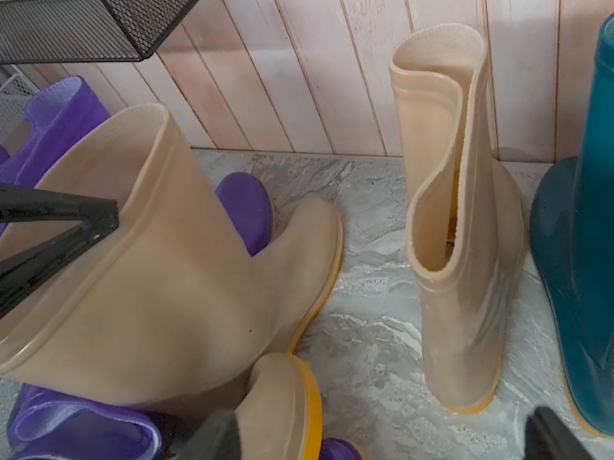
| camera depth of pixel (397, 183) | 22 inches |
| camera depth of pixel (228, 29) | 22 inches |
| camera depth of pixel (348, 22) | 19 inches |
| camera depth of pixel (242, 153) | 29 inches |
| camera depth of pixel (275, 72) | 23 inches |
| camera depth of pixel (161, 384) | 14 inches |
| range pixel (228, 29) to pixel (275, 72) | 3 inches |
